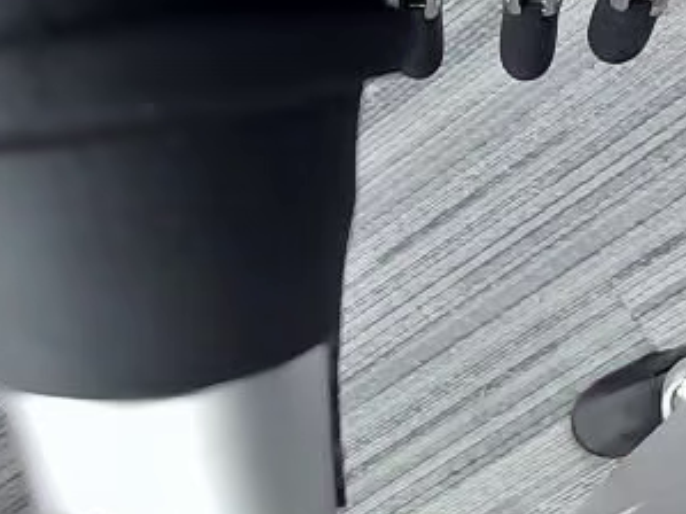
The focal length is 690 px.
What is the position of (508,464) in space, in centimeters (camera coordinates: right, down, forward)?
(14.4, 18.1, 59.3)

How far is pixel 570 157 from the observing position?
1.982 ft

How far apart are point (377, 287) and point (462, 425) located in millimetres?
150

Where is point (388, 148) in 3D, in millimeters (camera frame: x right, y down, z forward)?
(46, -108, 679)

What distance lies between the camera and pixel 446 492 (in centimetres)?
61.3

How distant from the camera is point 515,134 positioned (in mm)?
629

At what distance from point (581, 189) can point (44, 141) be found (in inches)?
23.50

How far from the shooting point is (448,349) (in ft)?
2.058

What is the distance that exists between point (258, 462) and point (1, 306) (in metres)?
0.024

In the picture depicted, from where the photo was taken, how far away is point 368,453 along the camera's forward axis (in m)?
0.646

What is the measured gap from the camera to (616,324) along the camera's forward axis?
57.1 centimetres

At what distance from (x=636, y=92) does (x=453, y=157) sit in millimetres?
176

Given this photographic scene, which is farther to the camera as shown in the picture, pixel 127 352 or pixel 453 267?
pixel 453 267

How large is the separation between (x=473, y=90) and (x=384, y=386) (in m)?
0.295

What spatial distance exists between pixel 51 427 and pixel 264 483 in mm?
18

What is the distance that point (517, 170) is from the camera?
62.3cm

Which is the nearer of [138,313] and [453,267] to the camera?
[138,313]

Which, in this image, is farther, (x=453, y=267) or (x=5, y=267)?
(x=453, y=267)

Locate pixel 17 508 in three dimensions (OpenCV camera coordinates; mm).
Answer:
(-345, 269, 794)

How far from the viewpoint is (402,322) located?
0.649m

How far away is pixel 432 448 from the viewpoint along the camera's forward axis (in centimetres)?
62.3
